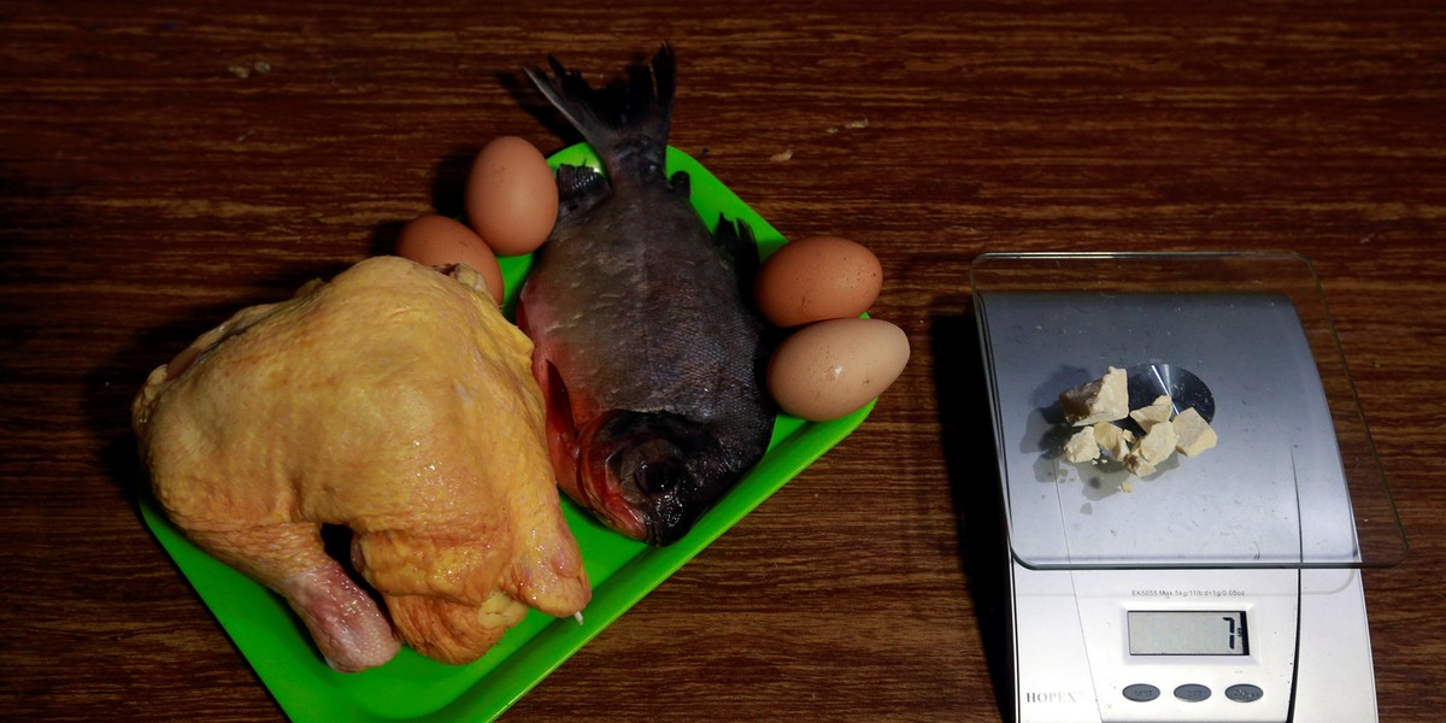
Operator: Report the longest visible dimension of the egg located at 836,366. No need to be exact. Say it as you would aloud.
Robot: six centimetres
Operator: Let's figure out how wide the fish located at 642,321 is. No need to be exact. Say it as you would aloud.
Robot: nine centimetres
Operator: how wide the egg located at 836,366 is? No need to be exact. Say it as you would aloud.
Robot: four centimetres
